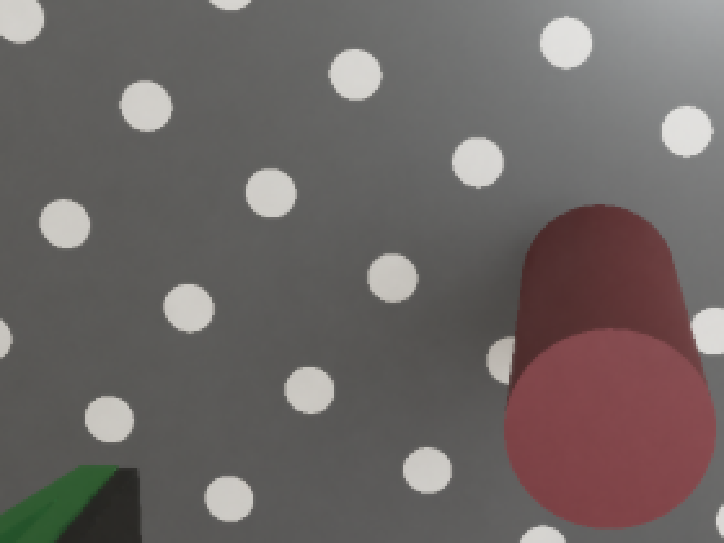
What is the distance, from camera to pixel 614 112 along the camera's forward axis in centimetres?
23.9

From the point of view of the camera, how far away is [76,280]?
26.1 cm

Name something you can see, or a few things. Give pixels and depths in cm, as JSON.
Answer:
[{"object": "cylinder", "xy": [606, 373], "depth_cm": 17.8}]

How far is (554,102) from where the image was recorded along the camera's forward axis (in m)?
0.240

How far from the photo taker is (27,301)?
0.263 meters
